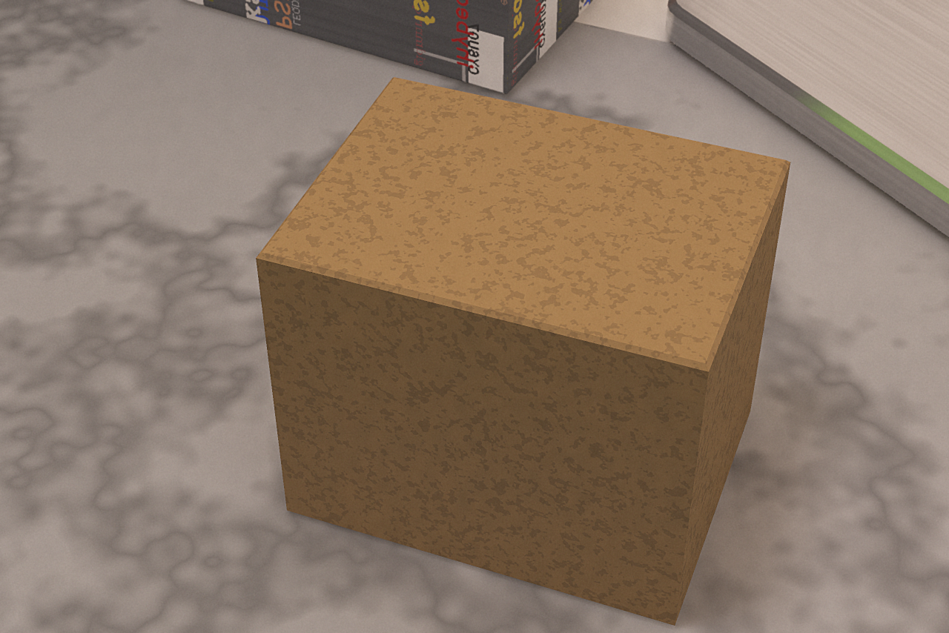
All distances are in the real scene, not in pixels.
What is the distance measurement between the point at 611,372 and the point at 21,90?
0.734ft

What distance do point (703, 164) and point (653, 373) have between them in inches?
1.98

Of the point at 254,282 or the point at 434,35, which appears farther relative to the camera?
the point at 434,35

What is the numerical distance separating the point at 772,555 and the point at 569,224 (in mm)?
77

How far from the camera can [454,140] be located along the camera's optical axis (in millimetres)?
281

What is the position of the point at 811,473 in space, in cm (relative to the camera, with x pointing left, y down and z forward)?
(-6.6, 3.1, 30.8)

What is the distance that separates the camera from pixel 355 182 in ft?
0.89

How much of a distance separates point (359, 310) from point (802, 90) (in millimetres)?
170

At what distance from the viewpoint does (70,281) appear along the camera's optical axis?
1.152 feet

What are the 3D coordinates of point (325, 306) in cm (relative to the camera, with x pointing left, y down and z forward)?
(2.5, -0.2, 26.0)

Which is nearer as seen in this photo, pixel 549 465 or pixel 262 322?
pixel 549 465

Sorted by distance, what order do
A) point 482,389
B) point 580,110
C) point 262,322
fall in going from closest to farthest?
point 482,389 → point 262,322 → point 580,110

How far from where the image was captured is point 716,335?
243mm

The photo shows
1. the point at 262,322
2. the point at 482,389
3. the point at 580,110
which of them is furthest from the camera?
the point at 580,110

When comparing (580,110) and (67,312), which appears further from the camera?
(580,110)

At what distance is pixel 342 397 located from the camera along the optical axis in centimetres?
27.3

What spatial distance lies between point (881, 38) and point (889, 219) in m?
0.06

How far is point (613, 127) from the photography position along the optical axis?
0.933 ft

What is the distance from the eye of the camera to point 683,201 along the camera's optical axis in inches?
10.55

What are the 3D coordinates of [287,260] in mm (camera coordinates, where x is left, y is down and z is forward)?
(30, -9, 257)

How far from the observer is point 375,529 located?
293 mm

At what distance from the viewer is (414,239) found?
0.26 meters

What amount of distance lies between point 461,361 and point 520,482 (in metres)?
0.03
